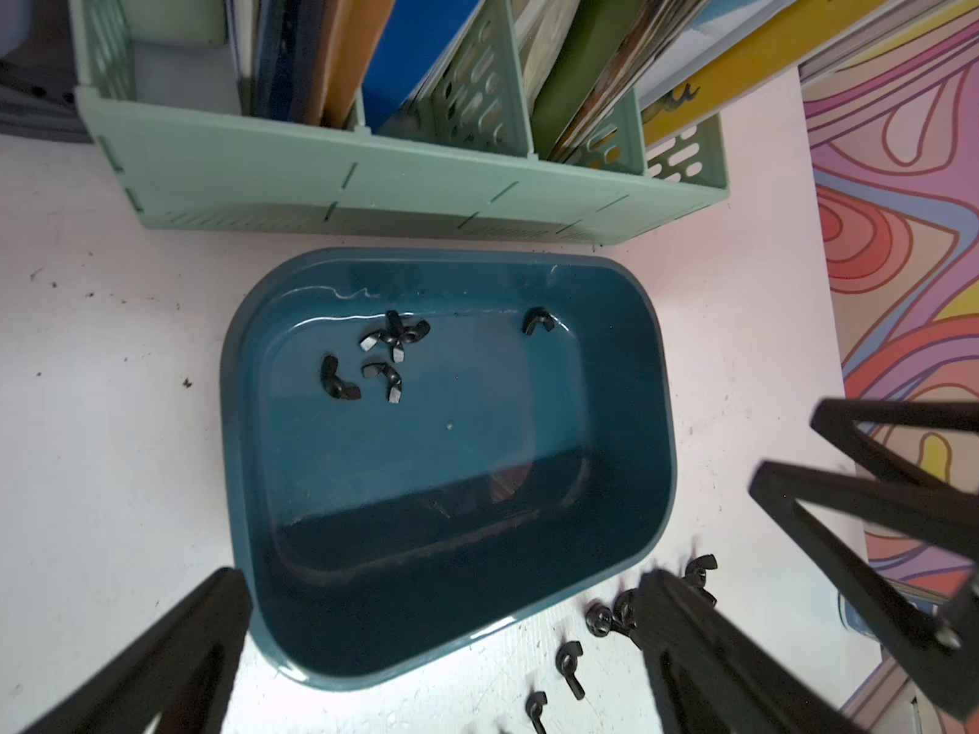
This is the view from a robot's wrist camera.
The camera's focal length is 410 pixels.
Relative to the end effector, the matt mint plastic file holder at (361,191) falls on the left.
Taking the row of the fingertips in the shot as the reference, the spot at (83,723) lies below it.
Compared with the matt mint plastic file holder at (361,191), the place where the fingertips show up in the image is lower.
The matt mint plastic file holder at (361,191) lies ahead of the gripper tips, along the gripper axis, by 5.2 inches.
